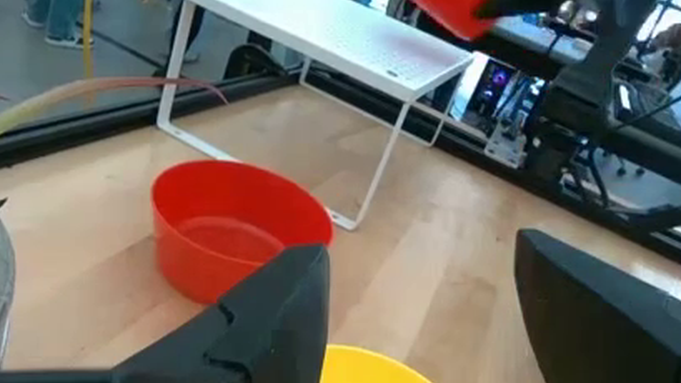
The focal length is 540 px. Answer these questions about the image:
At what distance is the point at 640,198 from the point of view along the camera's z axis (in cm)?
77.8

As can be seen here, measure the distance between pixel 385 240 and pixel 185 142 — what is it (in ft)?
0.665

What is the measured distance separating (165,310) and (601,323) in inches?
11.25

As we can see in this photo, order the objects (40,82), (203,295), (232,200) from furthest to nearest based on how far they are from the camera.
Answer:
(40,82)
(232,200)
(203,295)

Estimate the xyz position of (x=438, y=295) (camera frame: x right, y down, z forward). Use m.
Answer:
(0.078, 0.081, 0.426)

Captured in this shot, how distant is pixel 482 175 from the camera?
704mm

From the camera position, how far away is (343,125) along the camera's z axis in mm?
689

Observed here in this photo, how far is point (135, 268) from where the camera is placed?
34.1cm

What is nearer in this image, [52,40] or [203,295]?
[203,295]

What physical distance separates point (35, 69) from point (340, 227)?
86.65 inches

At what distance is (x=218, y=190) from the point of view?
39.8 centimetres

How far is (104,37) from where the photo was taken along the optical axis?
2.787 meters

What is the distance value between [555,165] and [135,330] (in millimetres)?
585

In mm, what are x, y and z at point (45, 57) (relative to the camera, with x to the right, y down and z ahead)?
(-1264, -578, 2335)

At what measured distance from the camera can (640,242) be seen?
686mm

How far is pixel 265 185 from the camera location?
40.4cm

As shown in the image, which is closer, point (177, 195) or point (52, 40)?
point (177, 195)
